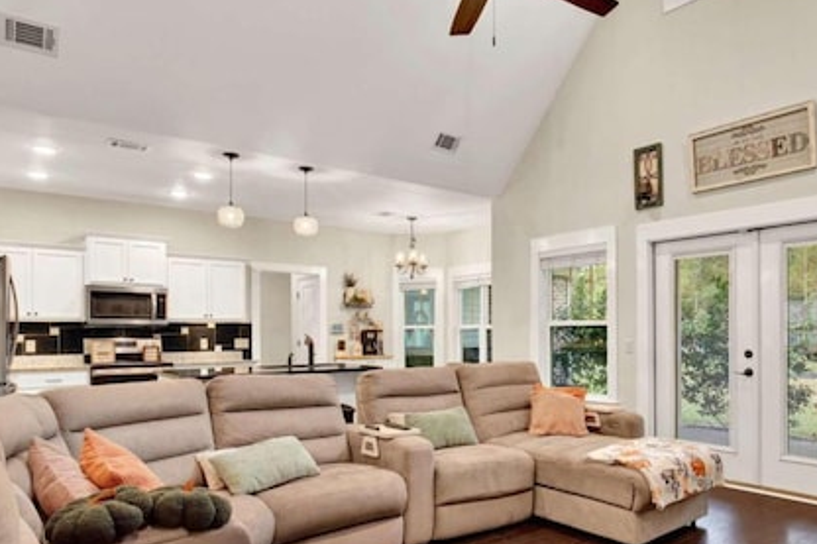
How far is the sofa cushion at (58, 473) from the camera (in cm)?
208.8
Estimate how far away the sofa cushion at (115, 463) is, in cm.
239.1
